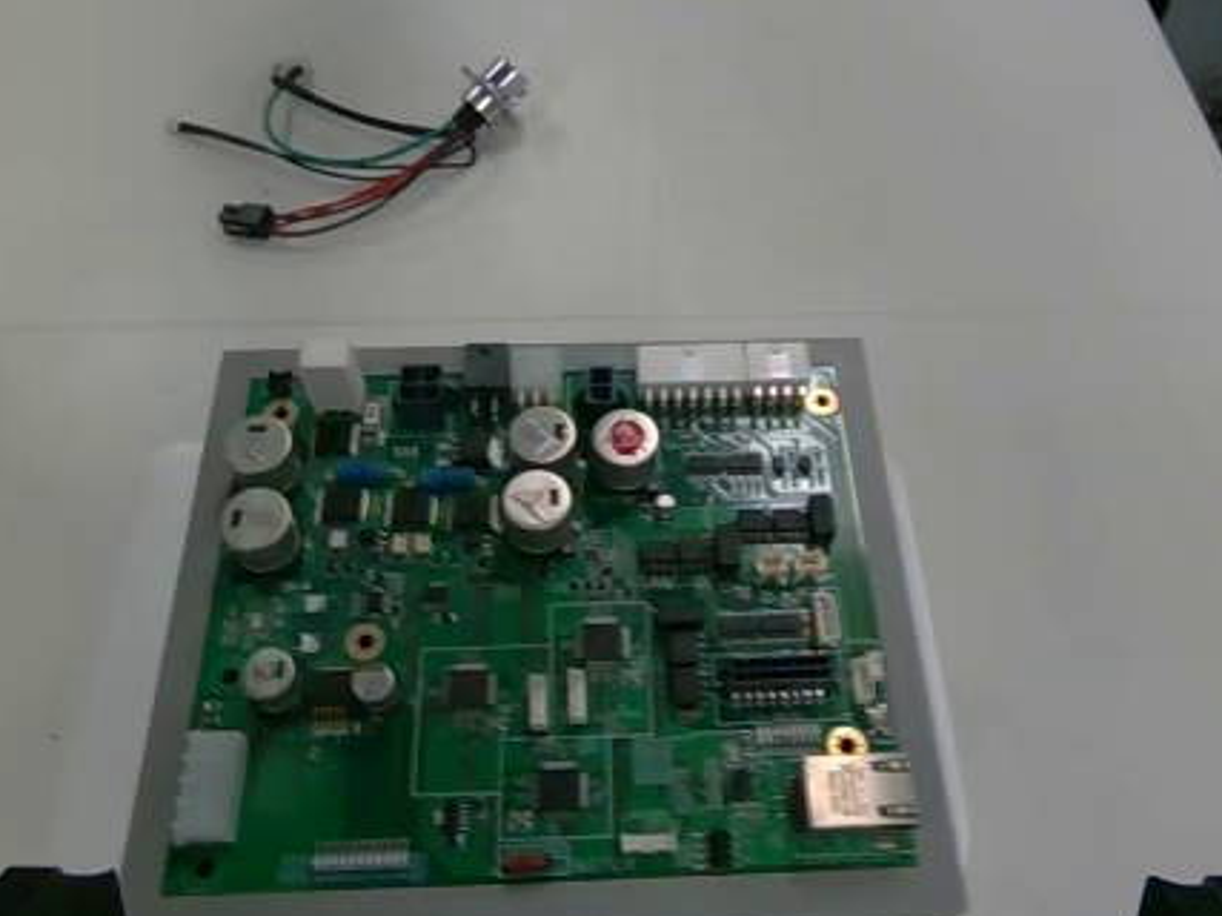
Query: Does a 10 inches opening suffice to grasp the board near 716,656 across its width? Write 1 for yes and 0 for no.
Result: 1
